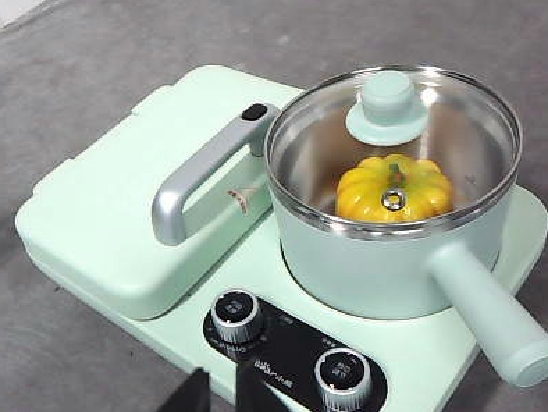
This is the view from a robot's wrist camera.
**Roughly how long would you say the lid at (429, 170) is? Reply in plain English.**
around 6.0 in

